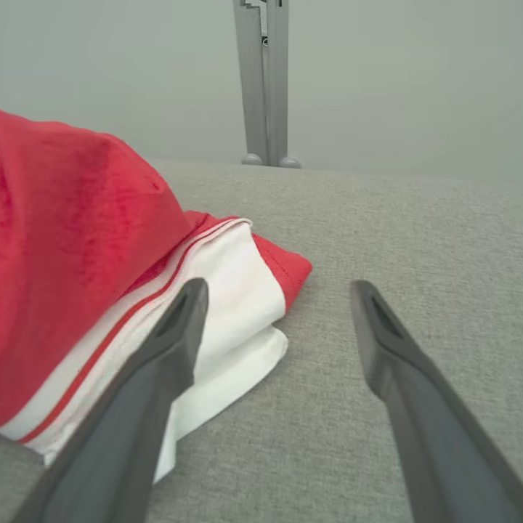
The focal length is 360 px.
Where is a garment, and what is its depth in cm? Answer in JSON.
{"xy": [18, 268], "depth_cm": 13.2}
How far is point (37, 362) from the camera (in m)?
0.13
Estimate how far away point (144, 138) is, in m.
0.67
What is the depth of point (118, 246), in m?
0.17
